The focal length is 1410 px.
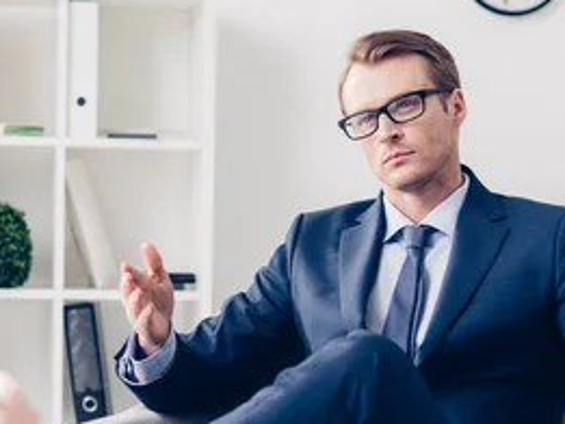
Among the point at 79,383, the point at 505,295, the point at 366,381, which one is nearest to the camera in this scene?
the point at 366,381

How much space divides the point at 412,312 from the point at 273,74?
5.24 ft

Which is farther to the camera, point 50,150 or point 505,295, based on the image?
point 50,150

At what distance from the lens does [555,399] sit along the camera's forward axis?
2.20 m

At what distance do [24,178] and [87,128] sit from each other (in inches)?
12.4

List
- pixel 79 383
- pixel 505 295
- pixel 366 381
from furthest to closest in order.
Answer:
pixel 79 383 → pixel 505 295 → pixel 366 381

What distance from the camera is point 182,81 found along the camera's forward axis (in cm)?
380

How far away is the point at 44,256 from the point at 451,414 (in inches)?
69.7

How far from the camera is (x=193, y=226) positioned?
371 centimetres

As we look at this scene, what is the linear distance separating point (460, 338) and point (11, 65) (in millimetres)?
1897

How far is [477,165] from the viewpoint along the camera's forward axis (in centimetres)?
385

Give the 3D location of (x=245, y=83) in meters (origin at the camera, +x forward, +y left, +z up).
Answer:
(3.78, 0.10, 0.34)

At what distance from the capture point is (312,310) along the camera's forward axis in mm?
2356

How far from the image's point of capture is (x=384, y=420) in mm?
1862

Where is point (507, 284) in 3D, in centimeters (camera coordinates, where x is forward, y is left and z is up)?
(222, -35, -11)

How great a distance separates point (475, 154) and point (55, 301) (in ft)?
3.95

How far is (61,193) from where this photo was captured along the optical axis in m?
3.46

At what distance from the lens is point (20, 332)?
12.2 feet

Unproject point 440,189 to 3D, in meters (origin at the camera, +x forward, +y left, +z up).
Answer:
(2.43, -0.27, 0.04)

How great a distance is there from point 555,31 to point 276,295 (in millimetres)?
1755

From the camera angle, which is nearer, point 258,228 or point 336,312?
point 336,312

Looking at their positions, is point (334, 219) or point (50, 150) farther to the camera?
point (50, 150)

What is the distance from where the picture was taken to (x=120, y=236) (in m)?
3.75
